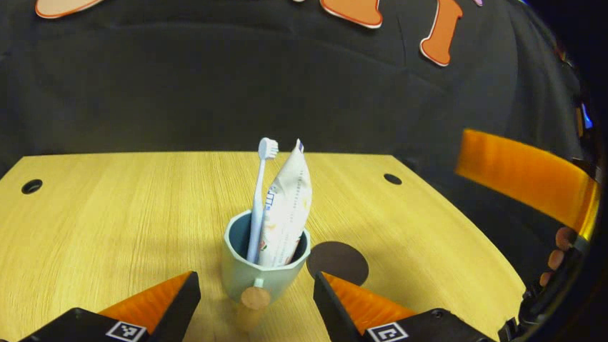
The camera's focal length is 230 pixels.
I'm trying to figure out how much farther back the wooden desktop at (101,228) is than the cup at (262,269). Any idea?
Approximately 7.6 cm.
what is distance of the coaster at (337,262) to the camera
Approximately 32.9 cm.
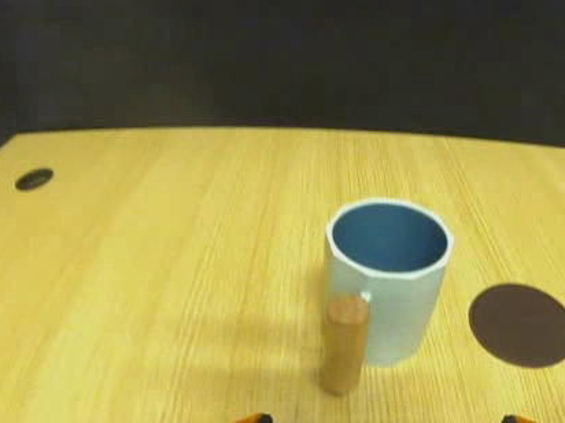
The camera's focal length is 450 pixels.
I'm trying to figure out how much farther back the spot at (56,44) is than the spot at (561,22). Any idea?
Approximately 9.1 cm.
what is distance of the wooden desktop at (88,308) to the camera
Approximately 32.0 cm.
